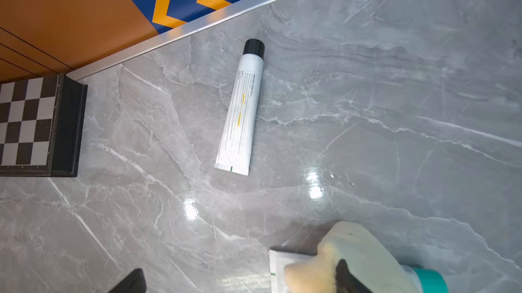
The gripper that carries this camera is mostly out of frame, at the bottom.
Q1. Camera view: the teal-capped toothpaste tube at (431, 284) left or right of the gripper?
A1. right

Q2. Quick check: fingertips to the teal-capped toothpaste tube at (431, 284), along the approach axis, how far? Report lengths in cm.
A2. around 5cm

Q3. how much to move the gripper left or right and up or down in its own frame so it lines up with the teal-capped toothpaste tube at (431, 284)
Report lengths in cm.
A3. right 18cm / down 8cm

